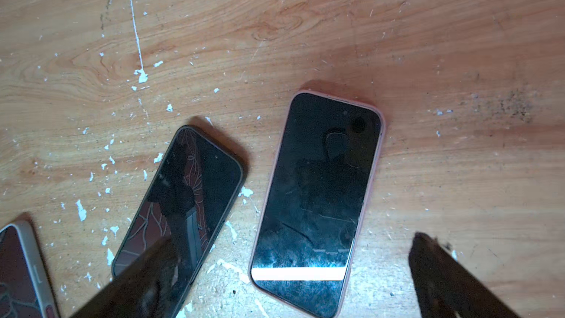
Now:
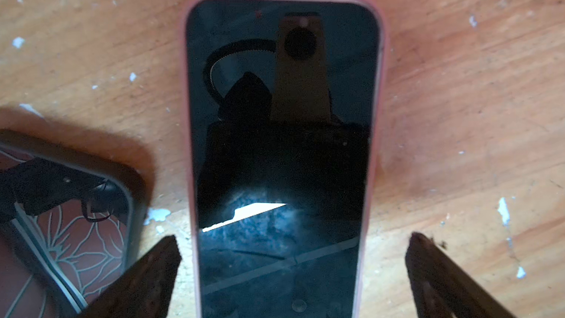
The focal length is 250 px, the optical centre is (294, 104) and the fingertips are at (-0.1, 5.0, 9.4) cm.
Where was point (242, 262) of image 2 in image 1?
[284, 232]
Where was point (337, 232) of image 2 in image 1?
[342, 228]
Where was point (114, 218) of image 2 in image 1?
[231, 184]
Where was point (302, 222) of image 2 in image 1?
[323, 217]
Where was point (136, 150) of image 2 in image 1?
[247, 153]
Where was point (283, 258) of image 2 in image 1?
[307, 237]
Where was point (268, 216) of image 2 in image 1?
[305, 208]
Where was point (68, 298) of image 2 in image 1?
[188, 233]
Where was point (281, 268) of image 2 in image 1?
[305, 243]
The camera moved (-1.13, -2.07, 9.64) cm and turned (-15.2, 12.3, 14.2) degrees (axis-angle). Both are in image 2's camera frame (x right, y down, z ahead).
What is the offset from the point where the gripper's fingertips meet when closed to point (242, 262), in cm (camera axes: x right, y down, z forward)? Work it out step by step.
Same point in image 1: (284, 232)
Lens distortion: small
Corrected for the turn = (284, 232) rotated by (15.2, -12.3, -14.2) degrees = (255, 164)
Parallax in y = 164 - 262 = -98 px
Pixels from centre = 164 - 104 = 60 px
Depth = (focal length · move down - pixels from centre · move ahead) / parallax = (250 · (-2.07) - 60 · 9.64) / (-98) = (-517.5 - 578.4) / (-98) = -1095.9 / (-98) = 11.2 cm
Right of the camera ≈ -2.3 cm
Down from the camera ≈ 6.6 cm
Offset = (right, down, depth) - fingertips = (-2.3, 6.6, 11.2) - (-0.1, 5.0, 9.4) = (-2.2, 1.6, 1.8) cm
Between the fingers? no
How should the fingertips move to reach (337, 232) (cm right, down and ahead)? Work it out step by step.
Same point in image 1: (342, 228)
Lens distortion: small
Corrected for the turn = (342, 228) rotated by (15.2, -12.3, -14.2) degrees = (304, 144)
Parallax in y = 144 - 232 = -88 px
Pixels from centre = 144 - 104 = 40 px
Depth = (focal length · move down - pixels from centre · move ahead) / parallax = (250 · (-2.07) - 40 · 9.64) / (-88) = (-517.5 - 385.6) / (-88) = -903.1 / (-88) = 10.3 cm
Right of the camera ≈ 1.8 cm
Down from the camera ≈ 4.9 cm
Offset = (right, down, depth) - fingertips = (1.8, 4.9, 10.3) - (-0.1, 5.0, 9.4) = (1.9, -0.1, 0.9) cm
Between the fingers? maybe
